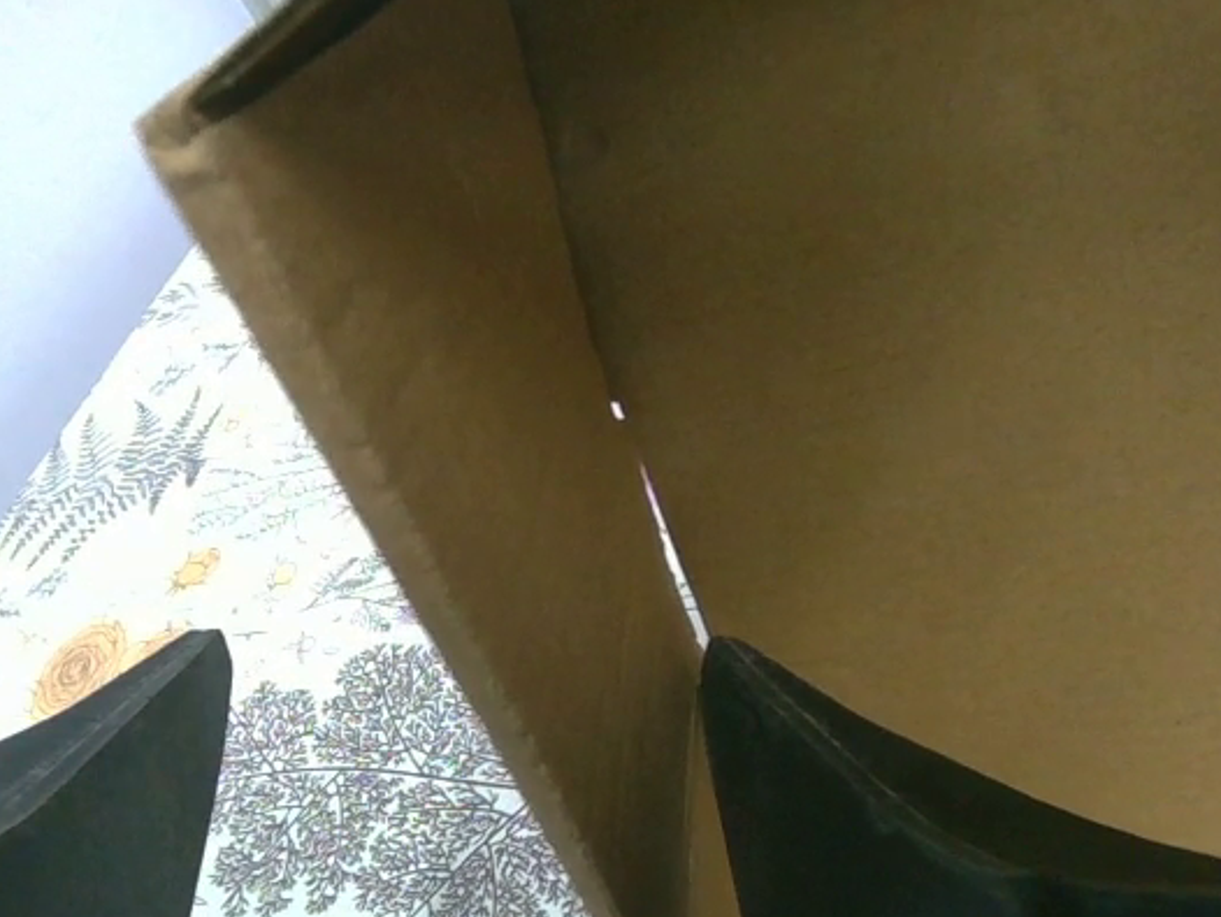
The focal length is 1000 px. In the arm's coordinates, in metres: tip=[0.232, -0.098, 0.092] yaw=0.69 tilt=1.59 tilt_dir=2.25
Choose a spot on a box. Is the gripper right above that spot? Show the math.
Box: pixel (996, 249)
Going straight down, the gripper lands at: (669, 885)
Offset right in the picture ≈ 0.085 m
Offset up in the picture ≈ 0.027 m
Picture right, in the arm's axes = (cos(yaw), sin(yaw)) = (cos(0.69), sin(0.69)) = (0.771, 0.637)
Picture up, in the arm's axes = (-sin(yaw), cos(yaw)) = (-0.637, 0.771)
Move = offset right * picture right + offset up * picture up = 0.085 * (0.771, 0.637) + 0.027 * (-0.637, 0.771) = (0.048, 0.075) m
New position = tip + move = (0.232, -0.098) + (0.048, 0.075) = (0.280, -0.023) m
Length of the move = sqrt(0.048^2 + 0.075^2) = 0.089 m
Lined up (within 0.02 m)? 0.089 >= 0.02, so no
